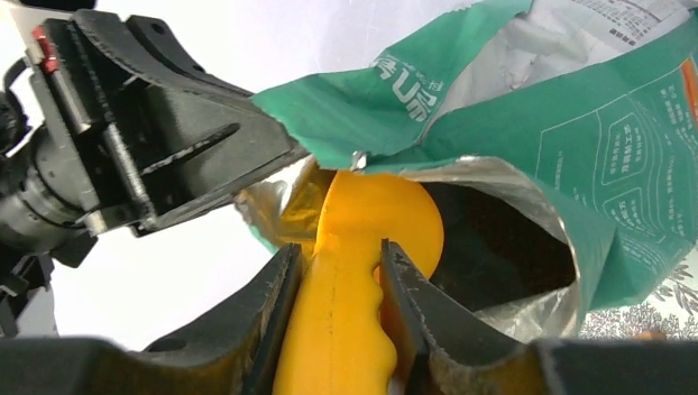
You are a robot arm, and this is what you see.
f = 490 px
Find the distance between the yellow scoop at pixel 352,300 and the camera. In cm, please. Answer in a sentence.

The camera is 11 centimeters from the yellow scoop at pixel 352,300.

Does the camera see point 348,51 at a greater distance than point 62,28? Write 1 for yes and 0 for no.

1

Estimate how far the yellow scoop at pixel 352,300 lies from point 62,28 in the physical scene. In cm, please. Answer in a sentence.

It comes to 18 centimeters.

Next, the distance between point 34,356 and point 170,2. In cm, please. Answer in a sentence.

They're about 64 centimeters apart.

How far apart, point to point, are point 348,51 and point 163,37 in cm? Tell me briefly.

Roughly 42 centimeters in a straight line.

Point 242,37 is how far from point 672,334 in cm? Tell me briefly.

Roughly 54 centimeters.

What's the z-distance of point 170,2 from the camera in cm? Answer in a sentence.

It's 59 centimeters away.

